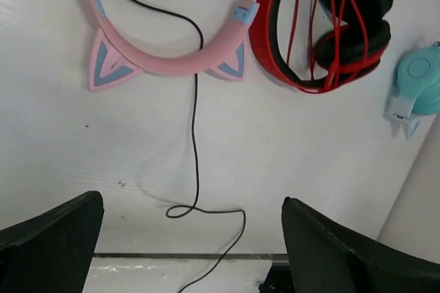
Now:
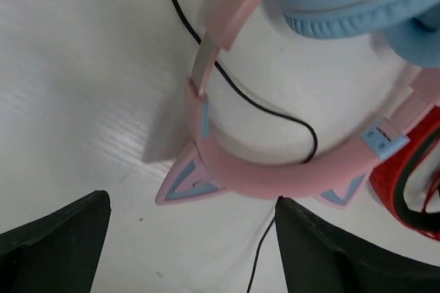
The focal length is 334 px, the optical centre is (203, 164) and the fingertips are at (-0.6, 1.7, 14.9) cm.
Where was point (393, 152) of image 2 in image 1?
[253, 15]
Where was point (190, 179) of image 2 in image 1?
[108, 62]
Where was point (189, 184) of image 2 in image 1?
[108, 67]
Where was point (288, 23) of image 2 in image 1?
out of view
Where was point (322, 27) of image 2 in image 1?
out of view
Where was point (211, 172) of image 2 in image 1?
[121, 51]
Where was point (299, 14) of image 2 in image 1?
out of view
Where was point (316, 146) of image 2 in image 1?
[202, 38]
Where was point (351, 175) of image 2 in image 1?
[234, 46]
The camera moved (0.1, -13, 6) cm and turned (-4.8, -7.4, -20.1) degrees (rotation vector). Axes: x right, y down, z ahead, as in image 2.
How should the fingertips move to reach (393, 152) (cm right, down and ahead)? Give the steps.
In image 1: (253, 15)
Lens distortion: small
With the camera's turn undone = (253, 15) rotated by (4.8, 7.4, 20.1) degrees = (358, 11)
Shift in y = 11 - 152 = -141 px
Pixels from centre = 11 - 164 = -153 px
Depth = (focal length × move down - pixels from centre × move ahead) / shift = (334 × (-13) - (-153) × 6) / (-141) = (-4342 - (-918)) / (-141) = -3424 / (-141) = 24.3 cm
Right of the camera ≈ 14.0 cm
Down from the camera ≈ -0.9 cm
From the fingertips = (right, down, depth) - fingertips = (14.0, -0.9, 24.3) - (-0.6, 1.7, 14.9) = (14.6, -2.6, 9.4) cm
Between the fingers? no
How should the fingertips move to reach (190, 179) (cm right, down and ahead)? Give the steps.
In image 1: (108, 62)
Lens distortion: small
With the camera's turn undone = (108, 62) rotated by (4.8, 7.4, 20.1) degrees = (196, 14)
Shift in y = 14 - 179 = -165 px
Pixels from centre = 14 - 164 = -150 px
Depth = (focal length × move down - pixels from centre × move ahead) / shift = (334 × (-13) - (-150) × 6) / (-165) = (-4342 - (-900)) / (-165) = -3442 / (-165) = 20.9 cm
Right of the camera = (x - centre x) × depth / focal length = (190 - 203) × 20.9 / 334 = -0.8 cm
Down from the camera = (y - centre y) × depth / focal length = (179 - 164) × 20.9 / 334 = 0.9 cm
From the fingertips = (right, down, depth) - fingertips = (-0.8, 0.9, 20.9) - (-0.6, 1.7, 14.9) = (-0.2, -0.8, 6.0) cm
Between the fingers? no
